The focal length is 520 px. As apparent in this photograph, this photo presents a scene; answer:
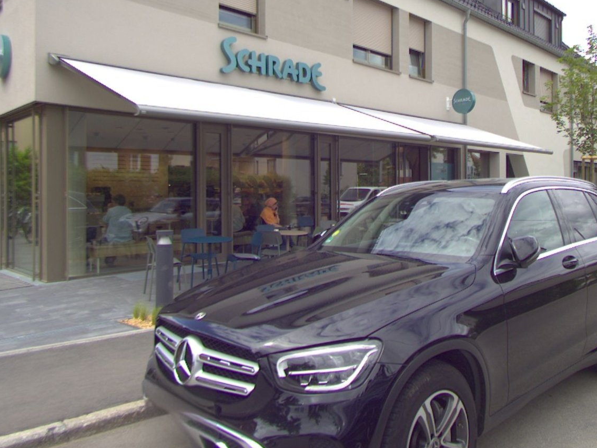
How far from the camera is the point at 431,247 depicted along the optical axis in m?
4.61

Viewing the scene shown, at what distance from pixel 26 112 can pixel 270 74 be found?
4.53 meters

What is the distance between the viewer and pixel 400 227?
4.77 meters

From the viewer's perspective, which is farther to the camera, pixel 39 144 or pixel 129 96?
pixel 39 144

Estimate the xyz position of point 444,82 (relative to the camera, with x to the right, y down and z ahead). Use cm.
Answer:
(440, -407, 1522)

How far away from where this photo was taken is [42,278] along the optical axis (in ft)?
27.8

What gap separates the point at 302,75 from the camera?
36.7 ft

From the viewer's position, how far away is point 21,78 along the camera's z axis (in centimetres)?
834

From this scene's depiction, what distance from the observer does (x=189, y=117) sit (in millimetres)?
6338

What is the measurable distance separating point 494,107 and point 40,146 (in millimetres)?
14222

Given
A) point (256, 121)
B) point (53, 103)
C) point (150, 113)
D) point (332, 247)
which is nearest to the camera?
point (332, 247)

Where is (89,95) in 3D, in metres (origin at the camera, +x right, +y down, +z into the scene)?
(-3.30, -1.96, 8.36)

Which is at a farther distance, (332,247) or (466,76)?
(466,76)

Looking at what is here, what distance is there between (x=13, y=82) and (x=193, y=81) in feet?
9.49

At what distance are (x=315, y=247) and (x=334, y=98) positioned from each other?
8411 mm

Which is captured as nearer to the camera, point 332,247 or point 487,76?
point 332,247

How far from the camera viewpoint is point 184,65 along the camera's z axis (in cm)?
947

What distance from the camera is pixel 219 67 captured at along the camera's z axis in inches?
392

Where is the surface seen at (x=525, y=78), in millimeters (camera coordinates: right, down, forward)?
(9004, -5513, 19808)

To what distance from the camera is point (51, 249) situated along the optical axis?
8.34 metres

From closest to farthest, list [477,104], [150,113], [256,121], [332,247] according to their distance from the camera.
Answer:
[332,247], [150,113], [256,121], [477,104]

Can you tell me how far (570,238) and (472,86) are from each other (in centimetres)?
1399

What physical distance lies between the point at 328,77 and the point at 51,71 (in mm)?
5999
